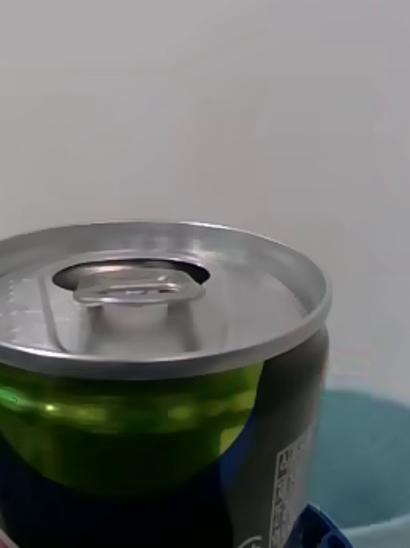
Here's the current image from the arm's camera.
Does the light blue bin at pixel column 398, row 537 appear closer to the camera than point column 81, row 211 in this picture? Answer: Yes
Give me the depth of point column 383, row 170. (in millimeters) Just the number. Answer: 377
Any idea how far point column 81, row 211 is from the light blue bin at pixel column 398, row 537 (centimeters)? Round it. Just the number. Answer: 36
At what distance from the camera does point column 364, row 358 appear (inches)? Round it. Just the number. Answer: 16
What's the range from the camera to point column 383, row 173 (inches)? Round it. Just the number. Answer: 15
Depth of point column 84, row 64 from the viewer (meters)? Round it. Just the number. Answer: 0.49
